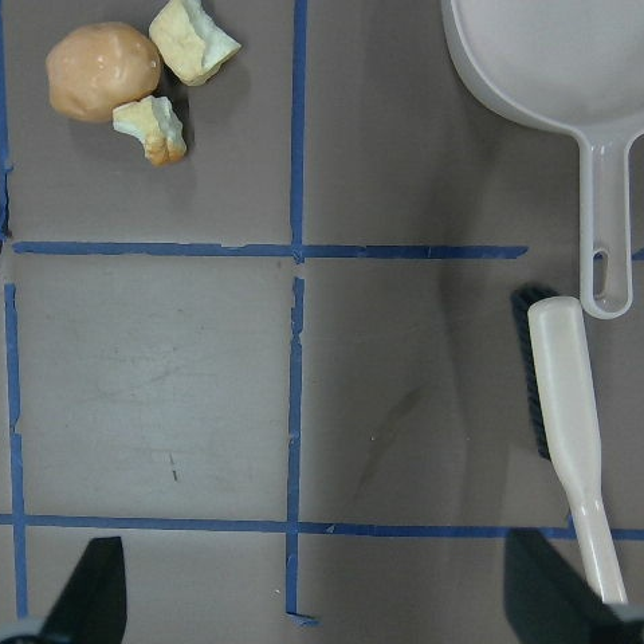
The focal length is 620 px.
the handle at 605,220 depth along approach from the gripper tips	28 cm
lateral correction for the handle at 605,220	Right
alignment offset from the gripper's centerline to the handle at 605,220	22 cm right / 10 cm up
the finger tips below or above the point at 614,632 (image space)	Above
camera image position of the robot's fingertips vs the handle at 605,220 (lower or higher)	Lower
